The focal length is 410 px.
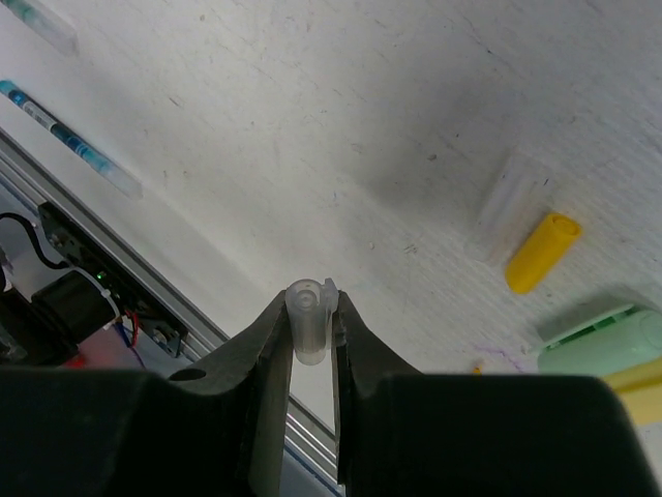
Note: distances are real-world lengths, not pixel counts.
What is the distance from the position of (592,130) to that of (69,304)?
409 mm

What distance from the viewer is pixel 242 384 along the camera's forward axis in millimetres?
66

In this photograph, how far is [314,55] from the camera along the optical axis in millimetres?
153

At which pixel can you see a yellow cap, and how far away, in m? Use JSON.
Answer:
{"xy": [540, 252], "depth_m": 0.139}

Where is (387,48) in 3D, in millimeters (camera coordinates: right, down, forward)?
(19, -70, 137)

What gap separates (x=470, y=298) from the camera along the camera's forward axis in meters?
0.178

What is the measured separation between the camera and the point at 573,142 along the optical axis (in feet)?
0.401

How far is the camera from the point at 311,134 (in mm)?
175

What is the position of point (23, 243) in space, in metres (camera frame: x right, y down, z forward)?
(-0.421, -0.015, 0.547)

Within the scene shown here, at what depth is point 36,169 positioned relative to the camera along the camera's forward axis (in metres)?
0.376

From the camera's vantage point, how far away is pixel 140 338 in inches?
19.04

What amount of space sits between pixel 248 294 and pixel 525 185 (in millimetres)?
197

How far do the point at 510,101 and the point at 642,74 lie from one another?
3.3 centimetres

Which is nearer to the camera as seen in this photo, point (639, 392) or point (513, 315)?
point (639, 392)

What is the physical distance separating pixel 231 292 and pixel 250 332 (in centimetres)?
20.0

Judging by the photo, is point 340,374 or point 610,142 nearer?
point 340,374

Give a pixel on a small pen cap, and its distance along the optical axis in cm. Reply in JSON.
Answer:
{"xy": [306, 323], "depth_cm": 13.1}

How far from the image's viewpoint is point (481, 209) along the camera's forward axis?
0.151 metres

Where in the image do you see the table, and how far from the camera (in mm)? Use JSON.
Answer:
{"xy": [260, 135], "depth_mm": 192}

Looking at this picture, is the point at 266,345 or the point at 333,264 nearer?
the point at 266,345
